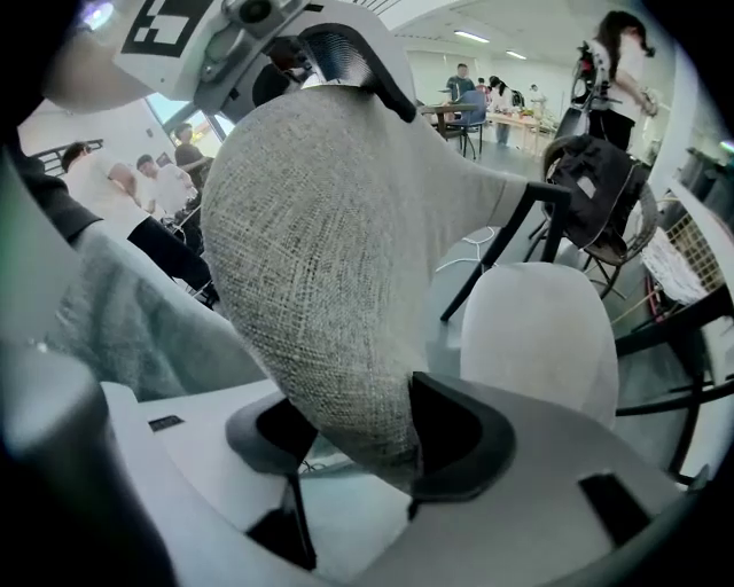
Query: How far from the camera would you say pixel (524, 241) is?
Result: 83.6cm
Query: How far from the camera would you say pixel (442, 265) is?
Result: 91.8cm
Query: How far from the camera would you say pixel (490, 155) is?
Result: 169.9cm
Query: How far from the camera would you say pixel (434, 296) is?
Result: 83.1cm
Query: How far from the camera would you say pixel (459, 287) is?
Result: 81.6cm
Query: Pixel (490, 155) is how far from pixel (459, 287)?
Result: 234.5cm
